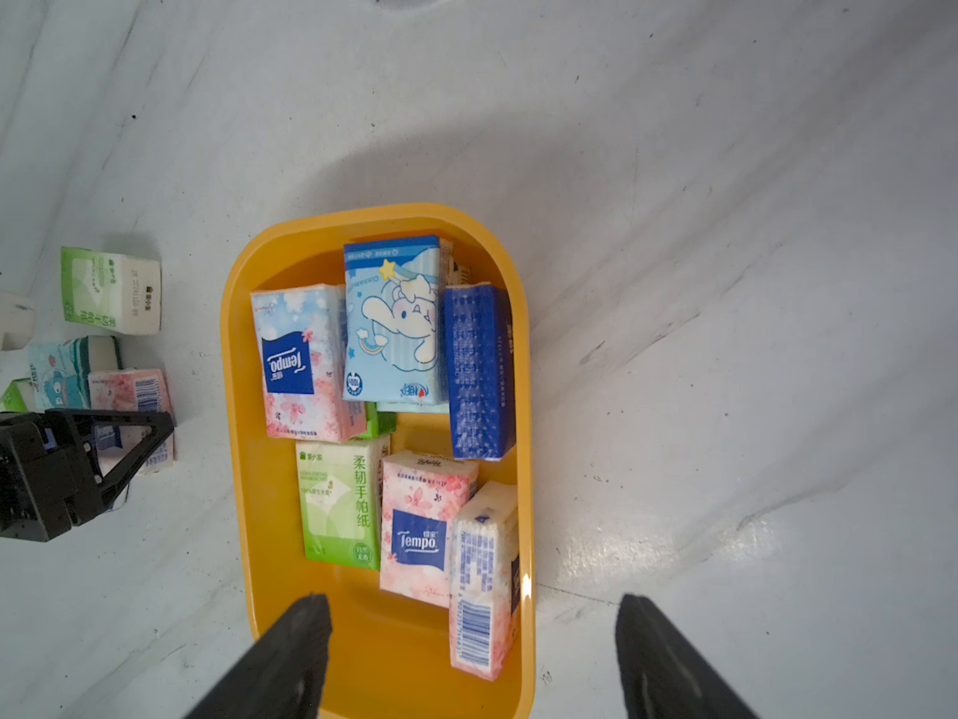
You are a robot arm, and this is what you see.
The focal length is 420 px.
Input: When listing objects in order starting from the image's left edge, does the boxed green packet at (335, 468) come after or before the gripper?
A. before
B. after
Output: A. before
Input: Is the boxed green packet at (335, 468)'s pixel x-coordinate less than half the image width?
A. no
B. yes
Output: B. yes
